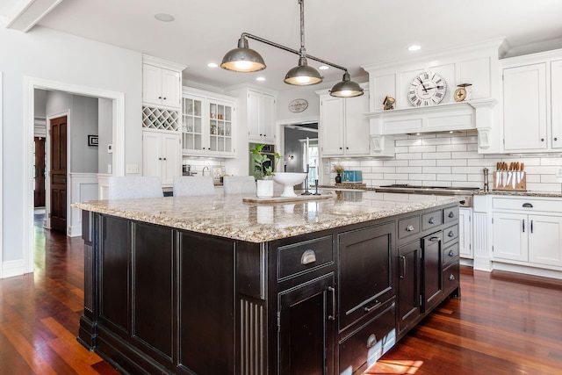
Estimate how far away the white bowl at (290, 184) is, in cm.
255.9
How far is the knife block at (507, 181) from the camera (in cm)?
424.2
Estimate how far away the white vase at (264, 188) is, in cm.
248.6
